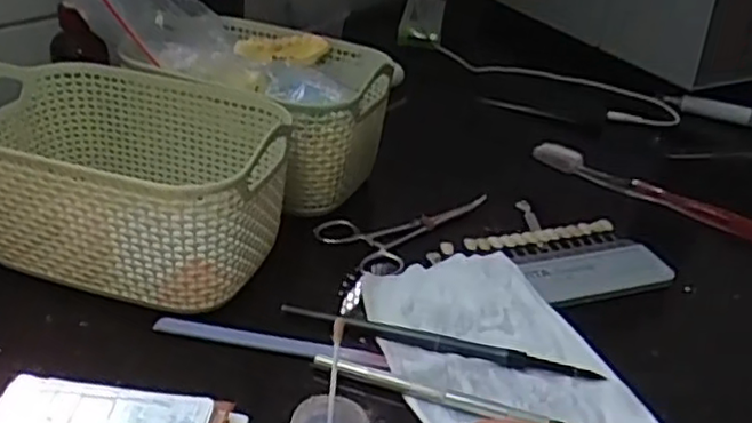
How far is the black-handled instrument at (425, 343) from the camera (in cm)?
39.3
